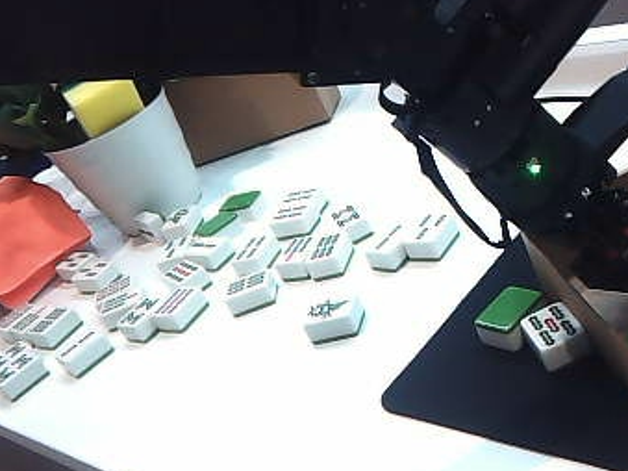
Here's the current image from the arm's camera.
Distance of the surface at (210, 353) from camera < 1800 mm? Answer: Yep
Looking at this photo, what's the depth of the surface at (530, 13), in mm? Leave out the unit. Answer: 425
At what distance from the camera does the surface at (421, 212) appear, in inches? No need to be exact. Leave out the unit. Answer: 32
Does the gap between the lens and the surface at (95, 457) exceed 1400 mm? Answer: Nope
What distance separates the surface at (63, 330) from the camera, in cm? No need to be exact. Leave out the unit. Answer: 90
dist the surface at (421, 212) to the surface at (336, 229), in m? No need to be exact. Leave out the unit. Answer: 0.08
